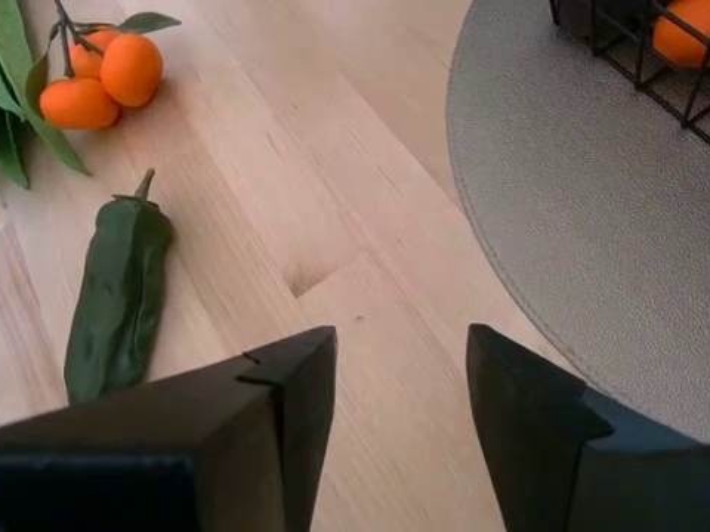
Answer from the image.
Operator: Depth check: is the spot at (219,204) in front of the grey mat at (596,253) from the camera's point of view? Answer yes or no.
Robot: no
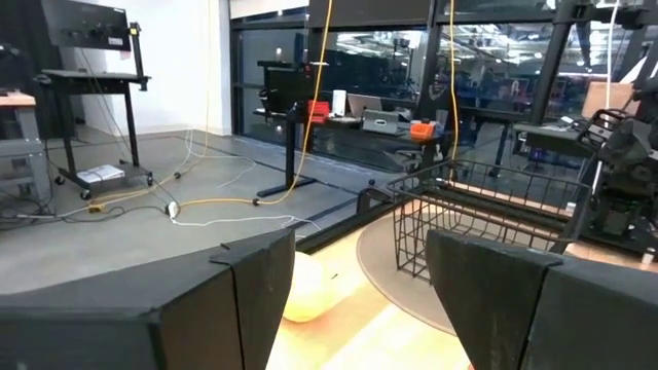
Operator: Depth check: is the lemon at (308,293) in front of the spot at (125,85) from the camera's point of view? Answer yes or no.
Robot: yes
